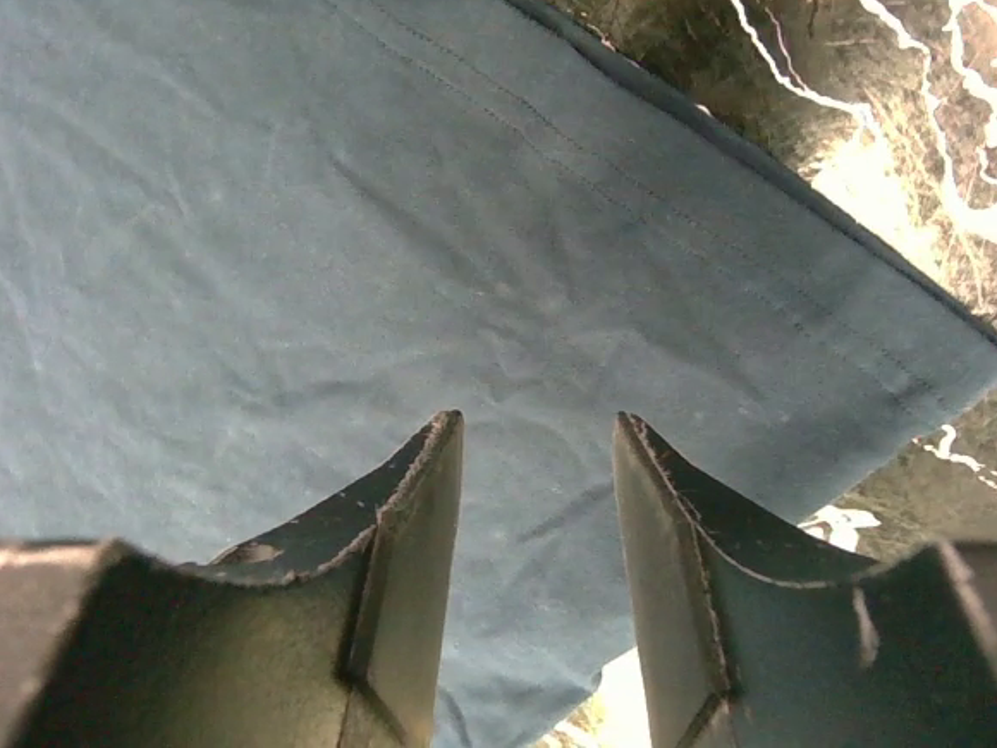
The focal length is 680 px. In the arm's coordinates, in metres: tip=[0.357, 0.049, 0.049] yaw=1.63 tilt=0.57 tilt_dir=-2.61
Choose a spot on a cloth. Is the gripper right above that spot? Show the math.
Cloth: at (324, 193)
Spot straight below the gripper: (576, 362)
Offset right in the picture ≈ -0.072 m
Offset up in the picture ≈ 0.044 m
Picture right, in the arm's axes = (cos(yaw), sin(yaw)) = (cos(1.63), sin(1.63)) = (-0.059, 0.998)
Picture up, in the arm's axes = (-sin(yaw), cos(yaw)) = (-0.998, -0.059)
Move = offset right × picture right + offset up × picture up = -0.072 × (-0.059, 0.998) + 0.044 × (-0.998, -0.059) = (-0.040, -0.074) m
Goal = tip + move = (0.357, 0.049) + (-0.040, -0.074) = (0.317, -0.025) m
Length of the move = √((-0.040)² + (-0.074)²) = 0.084 m
Lined up (within 0.02 m)? 0.084 ≥ 0.02, so no
